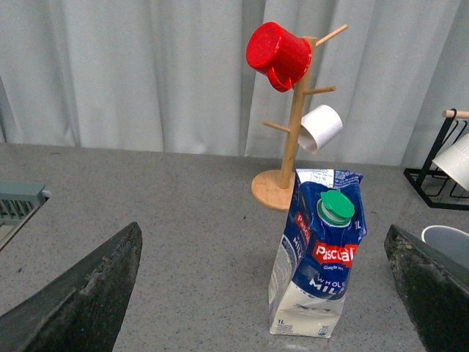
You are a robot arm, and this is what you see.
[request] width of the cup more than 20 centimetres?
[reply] no
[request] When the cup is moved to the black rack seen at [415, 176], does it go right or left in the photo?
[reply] right
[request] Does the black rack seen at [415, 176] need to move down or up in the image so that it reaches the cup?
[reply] up
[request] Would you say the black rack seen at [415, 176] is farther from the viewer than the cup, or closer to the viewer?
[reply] farther
